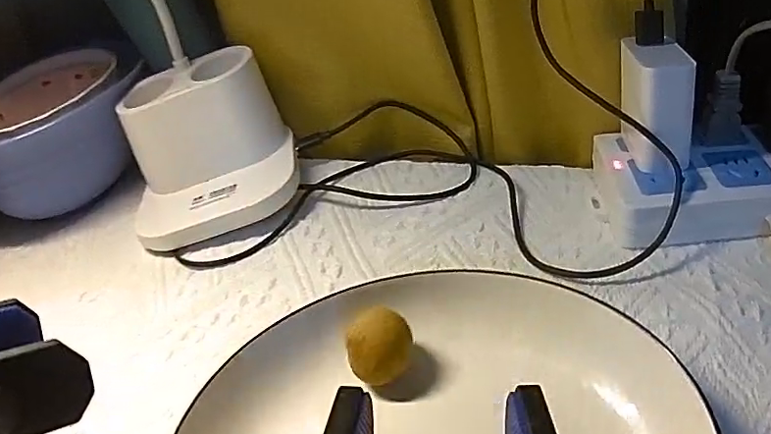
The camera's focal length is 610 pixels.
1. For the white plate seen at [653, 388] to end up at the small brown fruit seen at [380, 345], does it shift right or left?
Left
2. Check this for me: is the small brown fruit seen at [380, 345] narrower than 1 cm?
No
